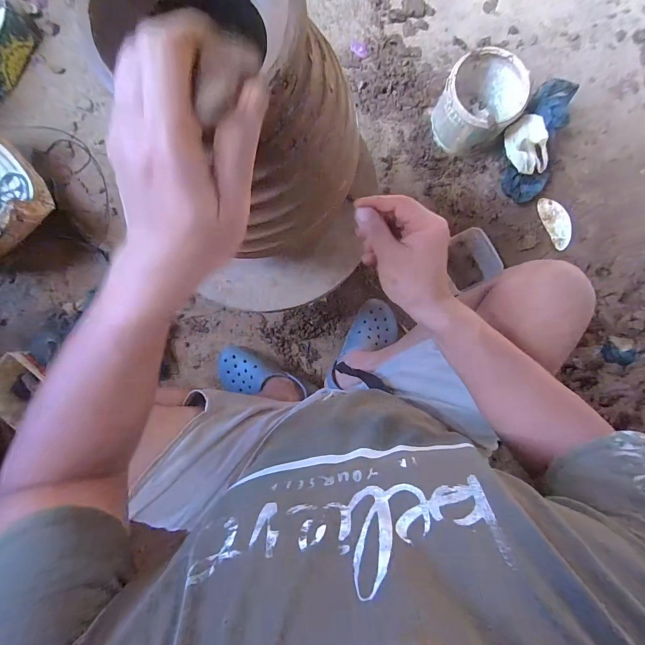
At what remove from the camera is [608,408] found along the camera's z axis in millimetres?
704

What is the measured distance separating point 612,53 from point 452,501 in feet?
4.093

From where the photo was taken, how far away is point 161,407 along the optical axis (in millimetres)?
510

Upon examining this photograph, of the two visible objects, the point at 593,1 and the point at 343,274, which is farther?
the point at 593,1

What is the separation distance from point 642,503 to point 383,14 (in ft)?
3.701

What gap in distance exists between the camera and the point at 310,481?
265 millimetres

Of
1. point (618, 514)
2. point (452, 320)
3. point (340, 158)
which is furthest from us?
point (340, 158)

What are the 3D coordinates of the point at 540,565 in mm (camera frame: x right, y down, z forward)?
(118, 132, 174)

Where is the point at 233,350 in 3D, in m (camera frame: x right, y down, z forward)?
(-0.212, 0.067, 0.765)

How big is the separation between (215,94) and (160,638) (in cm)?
27.9

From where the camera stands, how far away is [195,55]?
0.501 feet

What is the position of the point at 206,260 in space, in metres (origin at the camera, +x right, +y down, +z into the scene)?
(-0.074, -0.040, 0.205)

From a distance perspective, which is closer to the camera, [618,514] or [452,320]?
[618,514]

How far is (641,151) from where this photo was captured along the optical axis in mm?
837

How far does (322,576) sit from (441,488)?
10.2 centimetres

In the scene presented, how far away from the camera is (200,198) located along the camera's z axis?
0.584ft

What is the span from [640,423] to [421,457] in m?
0.722

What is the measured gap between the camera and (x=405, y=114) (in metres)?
0.840

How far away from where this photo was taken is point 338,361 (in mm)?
740

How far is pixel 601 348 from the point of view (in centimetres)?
71.0

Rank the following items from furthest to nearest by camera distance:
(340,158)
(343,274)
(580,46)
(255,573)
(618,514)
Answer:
(580,46) > (343,274) > (340,158) > (618,514) > (255,573)

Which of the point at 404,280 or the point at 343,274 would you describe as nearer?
the point at 404,280

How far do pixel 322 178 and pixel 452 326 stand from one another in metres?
0.211
